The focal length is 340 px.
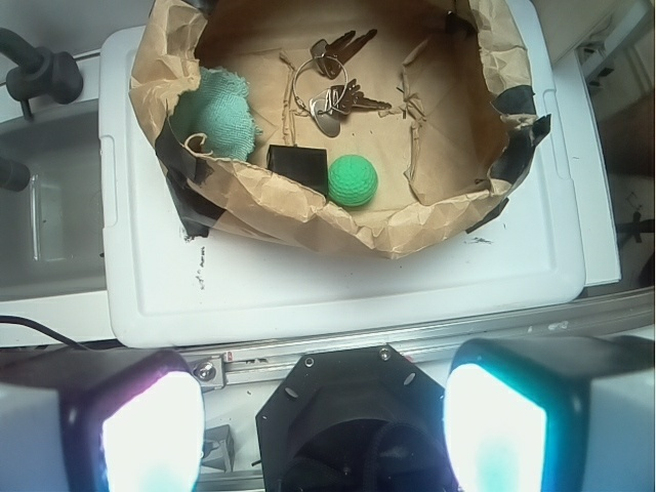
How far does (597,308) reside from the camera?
278 millimetres

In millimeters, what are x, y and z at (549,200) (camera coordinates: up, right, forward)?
(45, 210, 286)

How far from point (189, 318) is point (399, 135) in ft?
0.79

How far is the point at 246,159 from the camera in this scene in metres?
0.27

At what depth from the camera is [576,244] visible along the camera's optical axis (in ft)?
0.93

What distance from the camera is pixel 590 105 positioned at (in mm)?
292

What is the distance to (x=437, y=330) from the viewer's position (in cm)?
28.1

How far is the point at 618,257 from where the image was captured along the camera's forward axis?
28.2 cm

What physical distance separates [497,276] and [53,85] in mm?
445

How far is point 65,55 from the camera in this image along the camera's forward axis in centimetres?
30.4

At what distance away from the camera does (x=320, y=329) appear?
0.28 metres

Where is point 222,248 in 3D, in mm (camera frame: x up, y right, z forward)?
(2, -76, 290)

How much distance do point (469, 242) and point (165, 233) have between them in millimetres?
263

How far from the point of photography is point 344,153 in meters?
0.29

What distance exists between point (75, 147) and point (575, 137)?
1.558 feet

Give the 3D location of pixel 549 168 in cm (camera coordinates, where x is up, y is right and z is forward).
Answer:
(7.3, 21.2, 28.8)

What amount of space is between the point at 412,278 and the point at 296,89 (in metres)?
0.19

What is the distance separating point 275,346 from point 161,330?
99mm
